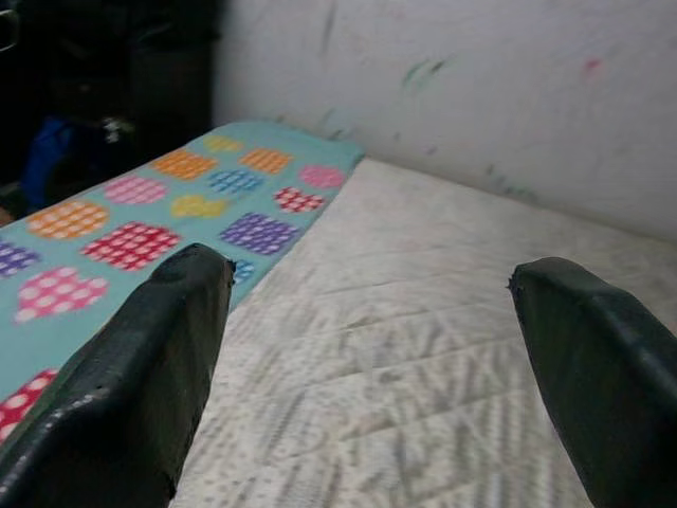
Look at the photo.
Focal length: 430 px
Say the depth of the spot at pixel column 530, row 465. A rough figure will do.
=> ~22 inches
How far does the spot at pixel column 409, row 383 lie from the point of view of this shot? A rough figure will do.
=> ~25 inches
The spot at pixel column 269, row 239 and the spot at pixel column 541, row 224: distance? A rough figure will do.
=> ~29 inches
Estimate the camera's range to the spot at pixel column 528, row 429. A rough figure will do.
=> ~24 inches
Based on this photo, what's the distance between the spot at pixel column 409, row 383 and the spot at pixel column 530, row 465? A rough figure will do.
=> ~7 inches
